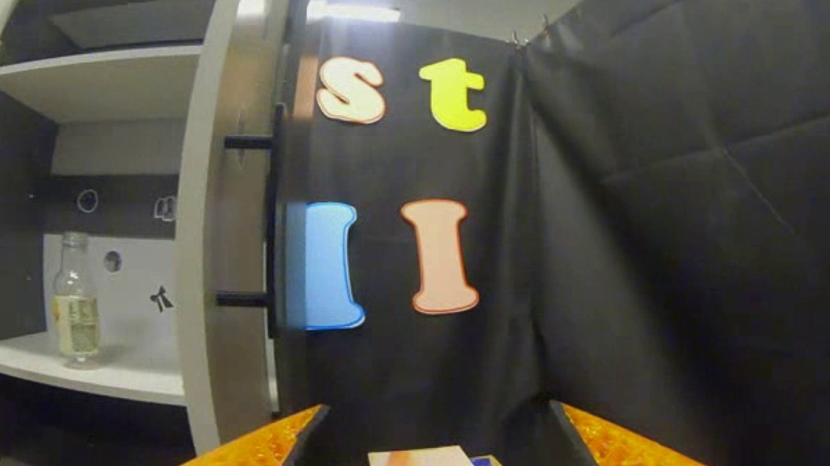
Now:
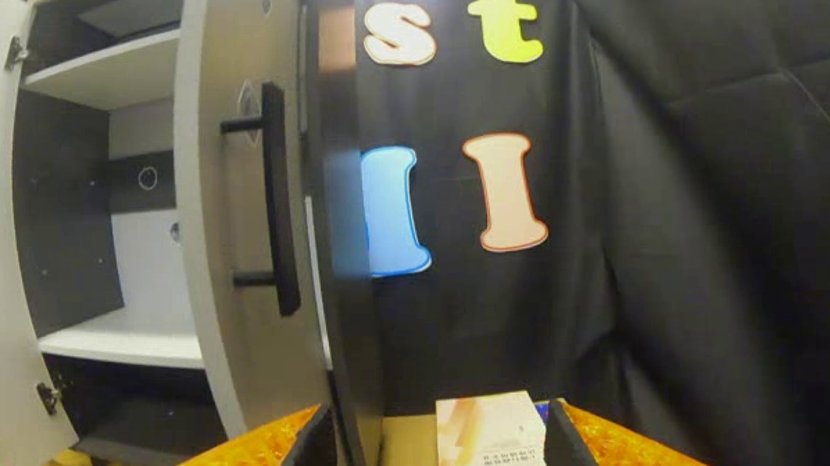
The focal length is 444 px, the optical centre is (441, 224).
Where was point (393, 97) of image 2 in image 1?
[339, 154]
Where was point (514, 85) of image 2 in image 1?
[455, 152]
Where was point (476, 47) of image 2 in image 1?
[423, 112]
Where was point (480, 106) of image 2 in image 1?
[422, 170]
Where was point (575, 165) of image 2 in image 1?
[508, 235]
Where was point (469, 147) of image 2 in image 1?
[408, 210]
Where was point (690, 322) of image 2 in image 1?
[616, 379]
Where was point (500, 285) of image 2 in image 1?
[429, 346]
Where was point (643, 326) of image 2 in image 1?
[569, 385]
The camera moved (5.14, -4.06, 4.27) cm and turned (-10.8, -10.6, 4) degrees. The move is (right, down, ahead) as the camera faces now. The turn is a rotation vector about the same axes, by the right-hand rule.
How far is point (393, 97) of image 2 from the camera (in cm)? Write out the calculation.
Same point in image 1: (339, 154)
Lens distortion: too large to triangulate
Estimated depth ≈ 102.8 cm
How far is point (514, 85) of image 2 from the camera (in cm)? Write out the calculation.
Same point in image 1: (455, 152)
Lens distortion: too large to triangulate
Estimated depth ≈ 112.0 cm
